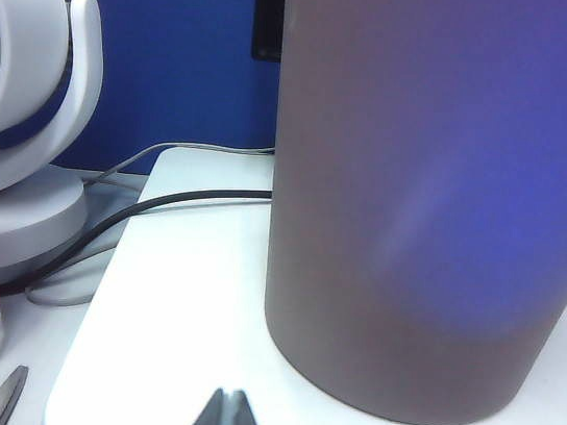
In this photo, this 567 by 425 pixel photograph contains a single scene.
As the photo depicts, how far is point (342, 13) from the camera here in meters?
0.178

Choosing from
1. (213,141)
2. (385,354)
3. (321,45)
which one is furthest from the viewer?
(213,141)

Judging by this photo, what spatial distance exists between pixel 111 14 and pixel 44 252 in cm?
31.2

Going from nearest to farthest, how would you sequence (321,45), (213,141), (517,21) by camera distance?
(517,21) < (321,45) < (213,141)

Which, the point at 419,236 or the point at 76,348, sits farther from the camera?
the point at 76,348

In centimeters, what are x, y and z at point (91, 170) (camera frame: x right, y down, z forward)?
(-26.1, -5.7, 64.0)

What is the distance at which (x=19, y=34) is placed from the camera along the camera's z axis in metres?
0.320

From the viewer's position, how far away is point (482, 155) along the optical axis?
0.177 meters

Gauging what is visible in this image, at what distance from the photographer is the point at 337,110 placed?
19.4cm

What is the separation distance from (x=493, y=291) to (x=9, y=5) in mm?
335

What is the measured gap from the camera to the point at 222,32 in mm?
572

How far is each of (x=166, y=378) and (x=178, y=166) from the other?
1.065 feet

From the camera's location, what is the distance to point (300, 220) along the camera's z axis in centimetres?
22.9

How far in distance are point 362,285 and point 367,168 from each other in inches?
2.26

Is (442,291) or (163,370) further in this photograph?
(163,370)

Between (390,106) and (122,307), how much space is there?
0.209 metres

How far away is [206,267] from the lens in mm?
353

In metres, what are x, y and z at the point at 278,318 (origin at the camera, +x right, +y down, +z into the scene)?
(-0.003, 0.061, 0.273)

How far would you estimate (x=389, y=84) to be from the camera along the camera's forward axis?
177mm

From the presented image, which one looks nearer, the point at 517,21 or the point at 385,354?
the point at 517,21

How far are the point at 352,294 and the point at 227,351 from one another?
0.092 m

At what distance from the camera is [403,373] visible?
23.4 cm

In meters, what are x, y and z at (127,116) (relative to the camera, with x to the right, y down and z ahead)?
(-0.202, -0.125, 0.610)
